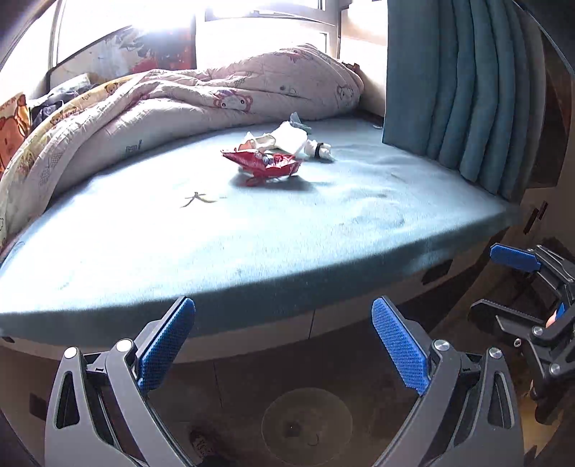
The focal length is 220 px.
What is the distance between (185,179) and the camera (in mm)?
300

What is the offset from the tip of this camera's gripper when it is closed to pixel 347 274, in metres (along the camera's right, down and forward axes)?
(0.052, -0.005, 0.047)

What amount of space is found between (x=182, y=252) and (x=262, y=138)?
0.240 m

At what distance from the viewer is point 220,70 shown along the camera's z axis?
545 millimetres

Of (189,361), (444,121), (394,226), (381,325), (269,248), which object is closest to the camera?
(381,325)

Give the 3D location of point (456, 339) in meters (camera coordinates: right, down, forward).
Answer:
(0.864, 0.504, 0.780)

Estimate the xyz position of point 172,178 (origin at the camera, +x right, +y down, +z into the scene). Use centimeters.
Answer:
(-17.5, -9.5, 30.5)

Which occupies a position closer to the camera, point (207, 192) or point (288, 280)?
point (288, 280)

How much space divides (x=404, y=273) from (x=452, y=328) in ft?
3.499

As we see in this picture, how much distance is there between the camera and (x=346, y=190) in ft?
0.868

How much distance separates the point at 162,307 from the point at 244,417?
765mm

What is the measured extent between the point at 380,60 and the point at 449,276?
2.325ft

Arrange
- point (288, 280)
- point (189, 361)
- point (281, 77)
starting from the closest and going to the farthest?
point (288, 280) < point (189, 361) < point (281, 77)

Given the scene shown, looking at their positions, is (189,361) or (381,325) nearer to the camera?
(381,325)

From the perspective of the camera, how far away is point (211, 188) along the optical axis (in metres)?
0.272

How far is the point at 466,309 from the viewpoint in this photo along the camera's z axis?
89.6 centimetres

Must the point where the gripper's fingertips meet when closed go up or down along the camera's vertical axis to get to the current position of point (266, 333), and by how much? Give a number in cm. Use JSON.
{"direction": "down", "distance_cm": 8.1}

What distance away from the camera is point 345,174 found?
0.999 ft

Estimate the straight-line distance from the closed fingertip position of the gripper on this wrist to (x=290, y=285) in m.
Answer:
0.037

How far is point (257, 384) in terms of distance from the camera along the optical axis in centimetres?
72.1

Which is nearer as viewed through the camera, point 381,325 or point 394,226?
point 381,325

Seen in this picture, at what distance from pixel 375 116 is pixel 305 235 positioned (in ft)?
2.234

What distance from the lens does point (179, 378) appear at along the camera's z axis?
0.709m

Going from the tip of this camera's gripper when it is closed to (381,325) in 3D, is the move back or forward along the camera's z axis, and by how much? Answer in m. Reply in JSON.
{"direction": "back", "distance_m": 0.032}

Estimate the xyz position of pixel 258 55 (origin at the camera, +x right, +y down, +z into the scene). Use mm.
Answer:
(-78, -536, 476)

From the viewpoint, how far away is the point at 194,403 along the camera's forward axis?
2.083 feet

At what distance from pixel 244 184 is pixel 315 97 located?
43.8 cm
